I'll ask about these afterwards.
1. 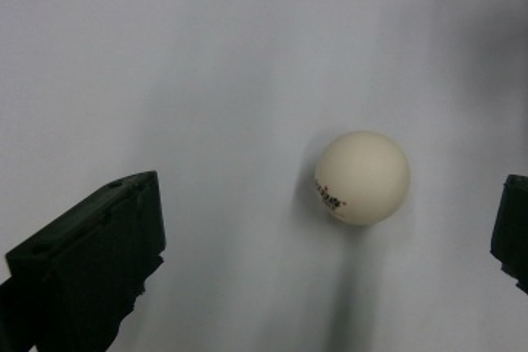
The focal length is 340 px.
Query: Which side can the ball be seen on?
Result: right
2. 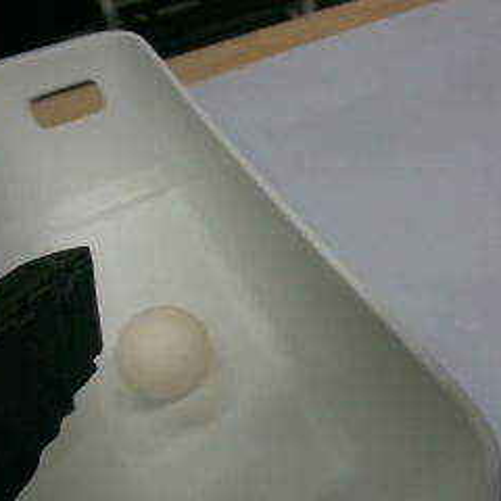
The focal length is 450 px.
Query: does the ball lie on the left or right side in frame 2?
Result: left
